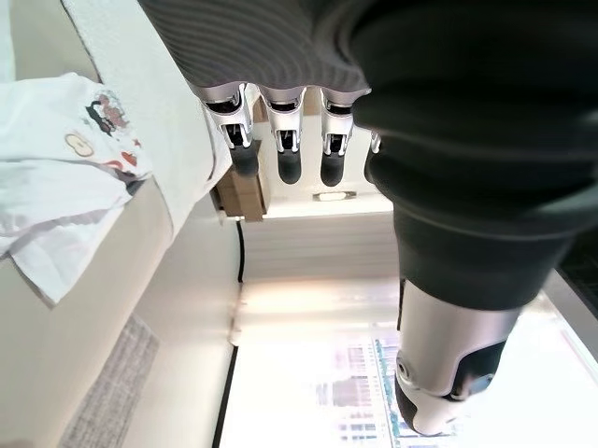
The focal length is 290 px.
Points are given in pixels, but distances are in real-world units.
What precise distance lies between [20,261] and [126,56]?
1.311 feet

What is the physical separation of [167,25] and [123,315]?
0.568 m

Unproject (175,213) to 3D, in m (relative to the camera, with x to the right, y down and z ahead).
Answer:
(-0.311, -0.066, 0.679)

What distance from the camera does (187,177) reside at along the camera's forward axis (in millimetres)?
740

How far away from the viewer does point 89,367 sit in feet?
1.436

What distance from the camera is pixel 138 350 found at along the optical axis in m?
1.213

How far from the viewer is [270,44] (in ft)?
0.219

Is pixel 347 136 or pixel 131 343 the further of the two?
pixel 131 343

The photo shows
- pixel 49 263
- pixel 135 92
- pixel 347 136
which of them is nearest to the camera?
pixel 347 136

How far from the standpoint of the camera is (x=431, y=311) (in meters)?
0.060

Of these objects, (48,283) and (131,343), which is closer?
(48,283)

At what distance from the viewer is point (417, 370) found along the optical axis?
0.220 feet

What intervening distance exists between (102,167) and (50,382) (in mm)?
286

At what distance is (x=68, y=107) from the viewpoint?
1.162 ft

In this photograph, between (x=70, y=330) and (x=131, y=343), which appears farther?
(x=131, y=343)

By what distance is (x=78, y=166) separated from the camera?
347 mm

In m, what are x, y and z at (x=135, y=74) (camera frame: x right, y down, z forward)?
(-0.317, -0.307, 0.529)

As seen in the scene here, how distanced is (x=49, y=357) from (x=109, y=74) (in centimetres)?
42.9

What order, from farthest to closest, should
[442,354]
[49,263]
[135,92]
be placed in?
1. [135,92]
2. [49,263]
3. [442,354]

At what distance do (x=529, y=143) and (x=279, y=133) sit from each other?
120 mm

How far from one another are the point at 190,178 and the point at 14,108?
1.504 ft

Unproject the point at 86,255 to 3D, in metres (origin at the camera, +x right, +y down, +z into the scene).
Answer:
(-0.299, 0.019, 0.391)

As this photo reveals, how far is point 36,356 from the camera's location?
0.345 meters
